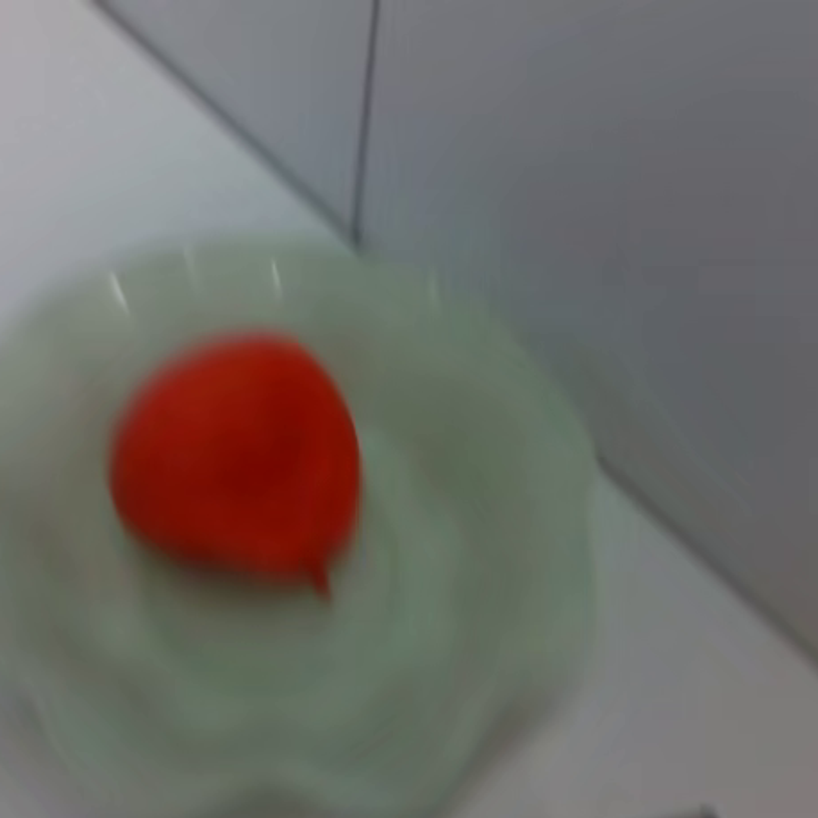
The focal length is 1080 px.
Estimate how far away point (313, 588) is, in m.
0.386
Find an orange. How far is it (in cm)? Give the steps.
Location: (238, 456)
Edges: (116, 431), (362, 478)
Apparent size = √((362 − 116)² + (478 − 431)²) = 250 px
Actual size ≈ 8.4 cm
Depth = focal length × actual size / apparent size = 1080 × 8.4 / 250 = 36.3 cm
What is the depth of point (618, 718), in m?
0.374
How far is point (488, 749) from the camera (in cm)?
36.0
